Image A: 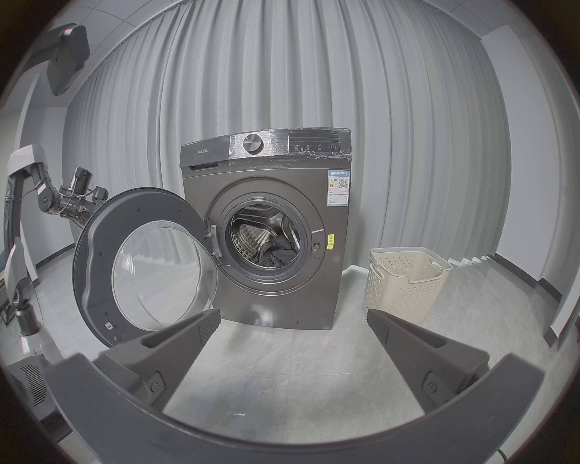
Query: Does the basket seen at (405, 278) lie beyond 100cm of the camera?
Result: no
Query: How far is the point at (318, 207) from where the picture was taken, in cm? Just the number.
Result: 48.5
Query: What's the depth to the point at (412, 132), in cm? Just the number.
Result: 78.6
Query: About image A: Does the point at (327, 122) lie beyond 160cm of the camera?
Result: no
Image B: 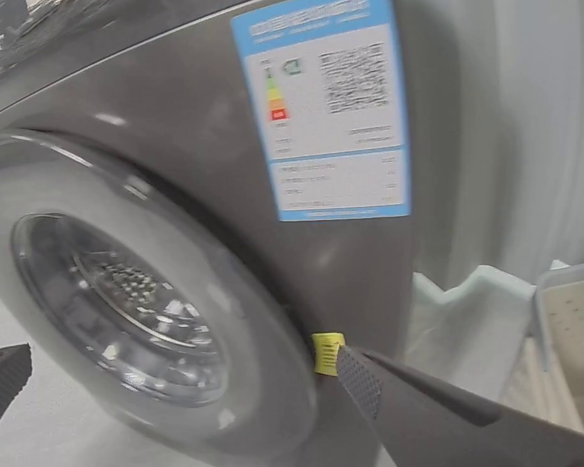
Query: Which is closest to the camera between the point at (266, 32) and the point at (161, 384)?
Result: point at (266, 32)
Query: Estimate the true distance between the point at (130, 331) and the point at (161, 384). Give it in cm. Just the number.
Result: 10.7
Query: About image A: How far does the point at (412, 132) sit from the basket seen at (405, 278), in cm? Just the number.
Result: 98.1
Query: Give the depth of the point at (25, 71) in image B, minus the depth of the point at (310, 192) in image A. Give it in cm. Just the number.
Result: -32.0
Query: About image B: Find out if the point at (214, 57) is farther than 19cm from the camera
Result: no
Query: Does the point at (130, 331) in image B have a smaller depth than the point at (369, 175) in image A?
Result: yes
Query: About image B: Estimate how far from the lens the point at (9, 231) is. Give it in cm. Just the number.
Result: 28.6
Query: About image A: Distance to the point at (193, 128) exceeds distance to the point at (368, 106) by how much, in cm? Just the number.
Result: 12.1
